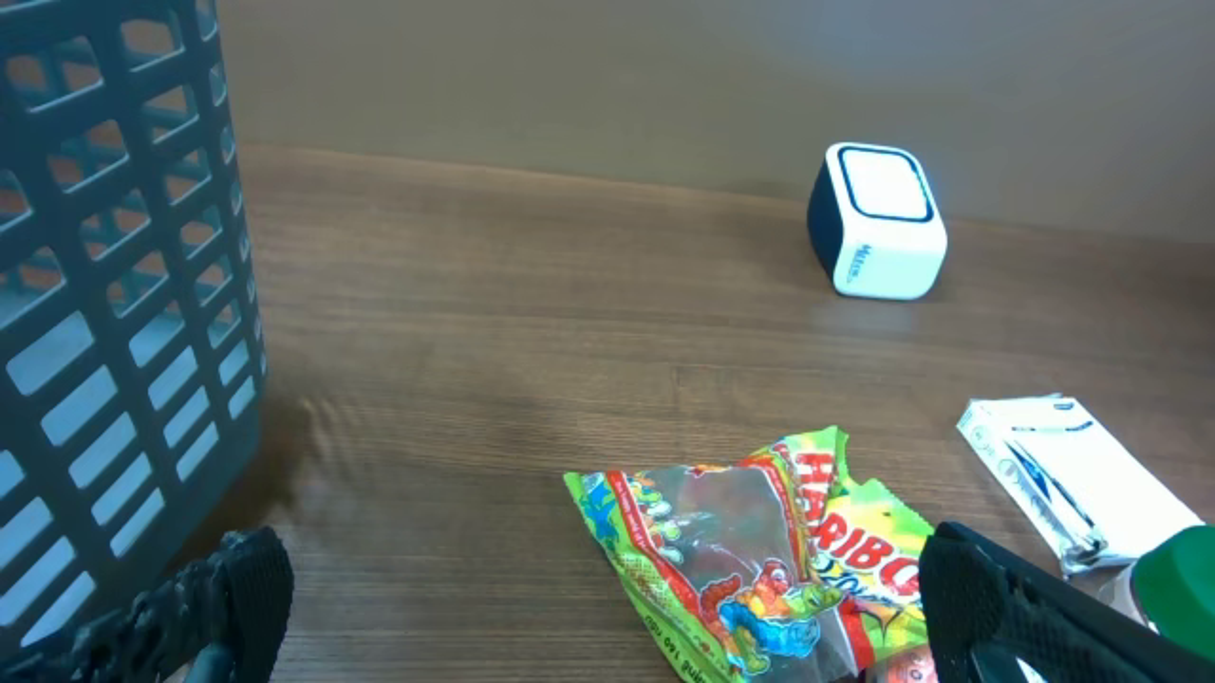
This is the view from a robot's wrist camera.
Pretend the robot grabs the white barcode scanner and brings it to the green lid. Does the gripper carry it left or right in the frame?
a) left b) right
b
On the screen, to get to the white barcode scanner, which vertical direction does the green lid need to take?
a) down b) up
b
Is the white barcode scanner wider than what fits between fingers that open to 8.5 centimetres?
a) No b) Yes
b
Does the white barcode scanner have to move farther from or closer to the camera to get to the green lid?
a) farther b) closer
b
